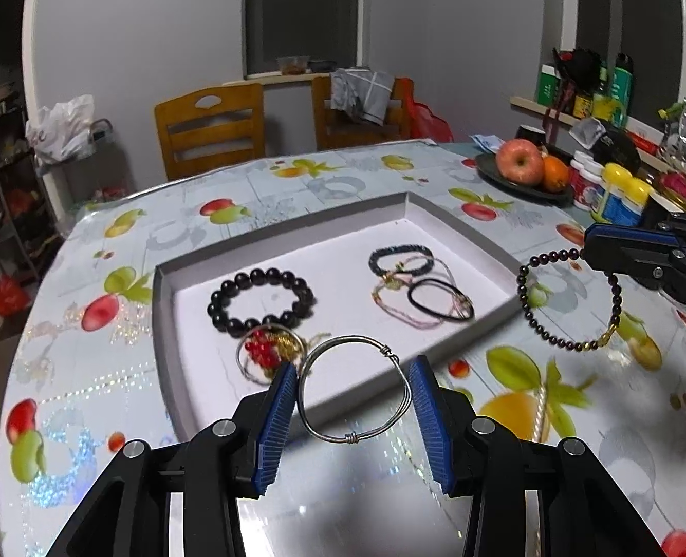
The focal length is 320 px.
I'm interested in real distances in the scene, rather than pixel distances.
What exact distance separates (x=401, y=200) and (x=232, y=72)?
1.10m

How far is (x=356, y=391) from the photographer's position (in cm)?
17.2

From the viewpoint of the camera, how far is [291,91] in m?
1.15

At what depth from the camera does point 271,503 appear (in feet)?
0.47

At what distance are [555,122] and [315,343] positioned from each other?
1069mm

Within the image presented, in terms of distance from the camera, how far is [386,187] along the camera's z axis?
0.47m

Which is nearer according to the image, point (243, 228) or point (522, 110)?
point (243, 228)

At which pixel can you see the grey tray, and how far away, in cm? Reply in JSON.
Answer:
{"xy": [164, 320], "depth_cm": 23.1}

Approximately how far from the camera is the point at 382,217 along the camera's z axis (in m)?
0.37

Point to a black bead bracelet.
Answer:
[260,305]

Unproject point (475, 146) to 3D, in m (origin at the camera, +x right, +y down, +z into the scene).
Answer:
(0.336, -0.342, 0.712)

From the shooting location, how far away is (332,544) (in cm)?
12.5

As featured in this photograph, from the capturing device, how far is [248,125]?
3.414 feet

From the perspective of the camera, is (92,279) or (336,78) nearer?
(92,279)

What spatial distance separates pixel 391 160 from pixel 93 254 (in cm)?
54.0

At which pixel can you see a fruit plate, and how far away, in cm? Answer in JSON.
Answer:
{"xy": [525, 166], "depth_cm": 43.5}

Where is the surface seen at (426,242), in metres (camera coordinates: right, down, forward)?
(0.093, -0.041, 0.345)

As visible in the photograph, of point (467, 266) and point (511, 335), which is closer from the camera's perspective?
point (511, 335)

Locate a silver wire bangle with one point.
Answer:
(348, 438)

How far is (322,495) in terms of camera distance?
149 millimetres

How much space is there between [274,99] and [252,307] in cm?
118.7

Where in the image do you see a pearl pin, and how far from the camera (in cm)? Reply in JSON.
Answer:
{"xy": [540, 413], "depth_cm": 17.8}
